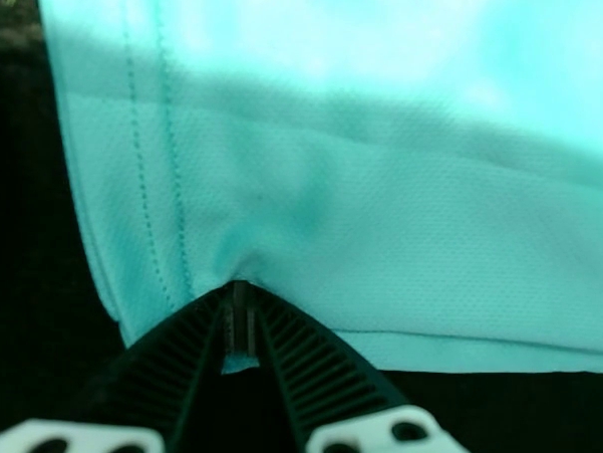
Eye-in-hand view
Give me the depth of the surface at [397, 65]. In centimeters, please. 11.1 cm
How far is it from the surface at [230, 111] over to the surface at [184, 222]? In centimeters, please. 3.1 cm
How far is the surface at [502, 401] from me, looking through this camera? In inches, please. 6.0 in
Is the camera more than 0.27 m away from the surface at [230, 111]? nope
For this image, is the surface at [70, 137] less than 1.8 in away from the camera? nope
